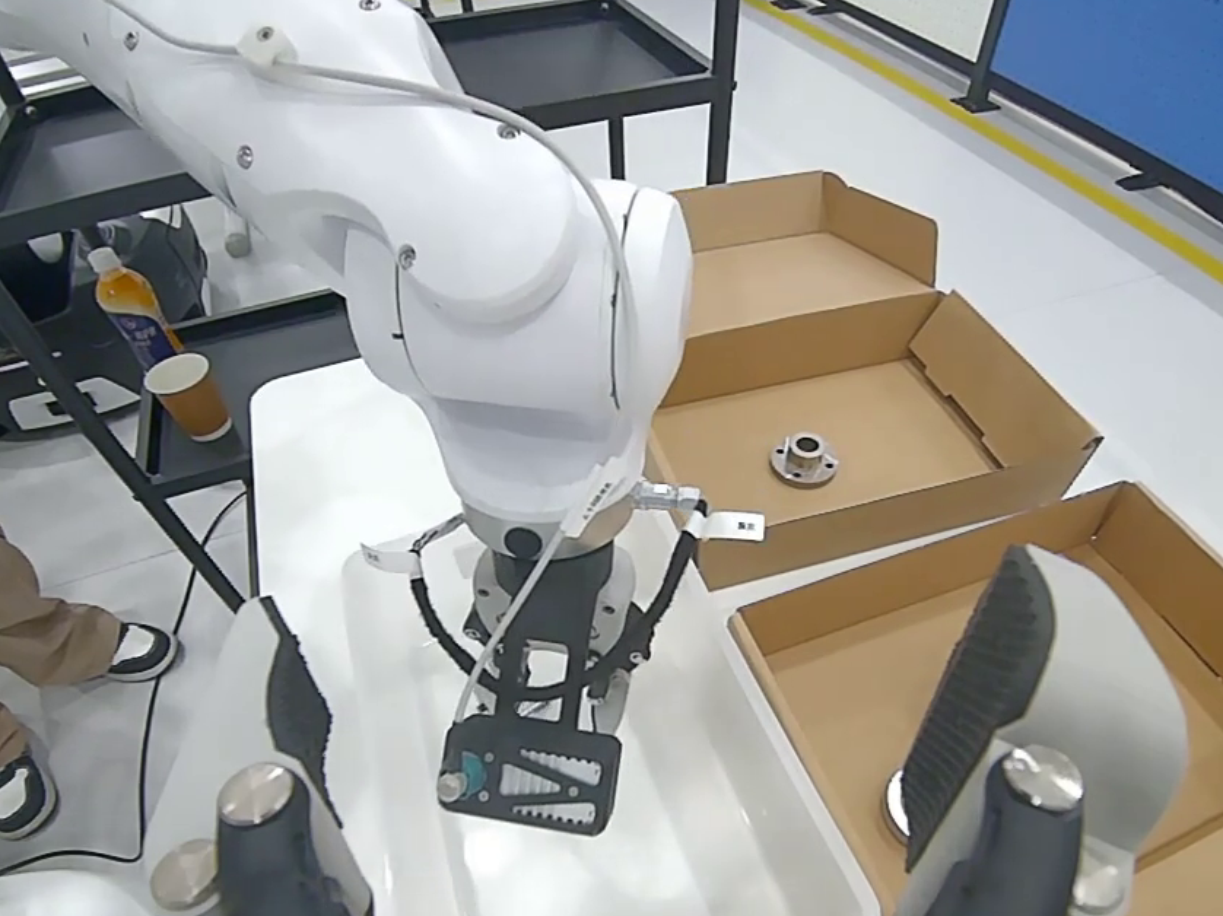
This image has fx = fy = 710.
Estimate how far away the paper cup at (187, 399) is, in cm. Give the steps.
True size ~ 10.9 cm
Endpoints: (171, 357), (203, 441)
Size in pixels = sqrt((203 - 171)**2 + (441 - 357)**2) = 90 px
Depth = focal length * true size / size in pixels = 710 * 10.9 / 90 = 86.0 cm
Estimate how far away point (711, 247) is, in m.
0.782
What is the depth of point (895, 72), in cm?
269.4
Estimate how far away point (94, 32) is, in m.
0.211
